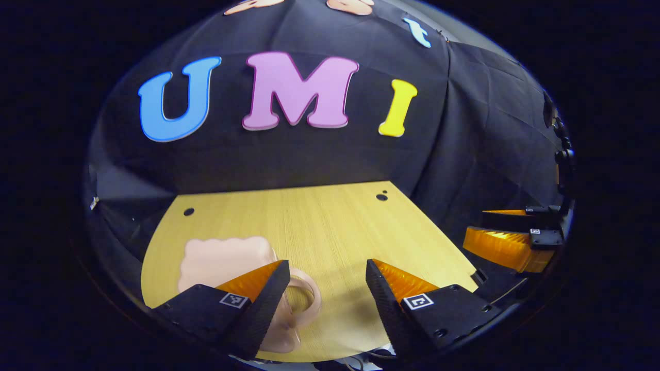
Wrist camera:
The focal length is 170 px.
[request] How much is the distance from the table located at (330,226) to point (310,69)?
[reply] 23.3 in.
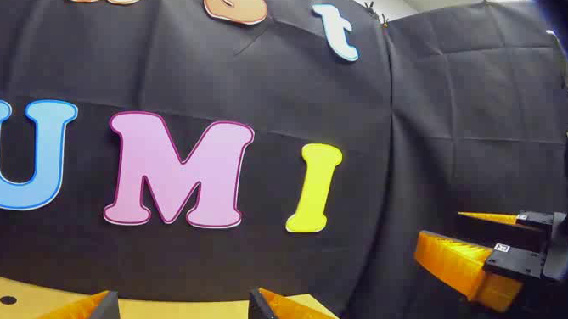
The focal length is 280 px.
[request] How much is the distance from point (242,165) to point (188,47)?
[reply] 15.2 in.
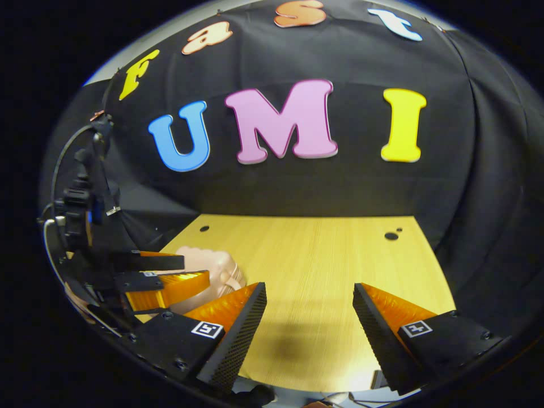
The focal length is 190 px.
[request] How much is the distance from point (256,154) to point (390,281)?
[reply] 25.9 in.
